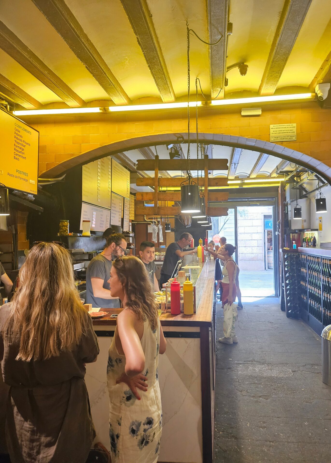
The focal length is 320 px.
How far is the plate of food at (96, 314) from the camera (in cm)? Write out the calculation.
Edge pixels: (89, 315), (107, 313)
Actual size ≈ 14.5 cm
Size in pixels = √((107 − 89)² + (315 − 313)²) = 18 px
Distance = focal length × actual size ÷ size in pixels = 320 × 14.5 ÷ 18 = 257.8 cm
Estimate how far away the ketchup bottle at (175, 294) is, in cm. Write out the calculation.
Edge pixels: (175, 278), (175, 315)
Actual size ≈ 29.4 cm
Size in pixels = 315 − 278 = 37 px
Distance = focal length × actual size ÷ size in pixels = 320 × 29.4 ÷ 37 = 254.3 cm
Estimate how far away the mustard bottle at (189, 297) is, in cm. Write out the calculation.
Edge pixels: (188, 280), (188, 314)
Actual size ≈ 27.2 cm
Size in pixels = 314 − 280 = 34 px
Distance = focal length × actual size ÷ size in pixels = 320 × 27.2 ÷ 34 = 256.0 cm
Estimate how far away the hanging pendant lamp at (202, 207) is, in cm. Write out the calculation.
Edge pixels: (199, 197), (199, 218)
Actual size ≈ 37.1 cm
Size in pixels = 218 − 197 = 21 px
Distance = focal length × actual size ÷ size in pixels = 320 × 37.1 ÷ 21 = 565.3 cm
